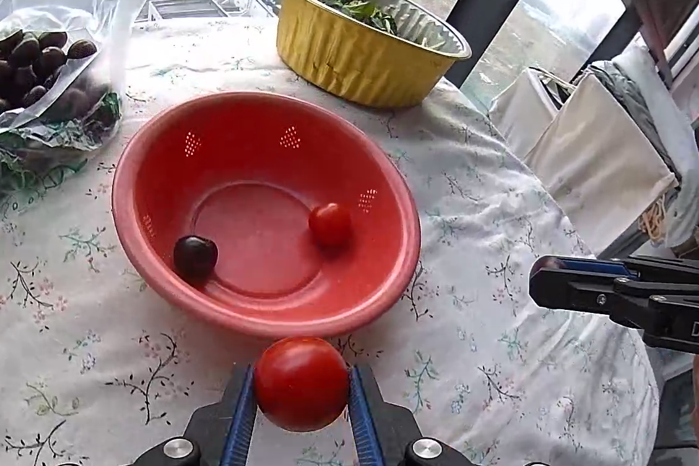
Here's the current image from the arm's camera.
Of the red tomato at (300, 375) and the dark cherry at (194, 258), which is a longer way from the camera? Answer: The dark cherry
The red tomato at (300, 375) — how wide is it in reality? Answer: 2.8 centimeters
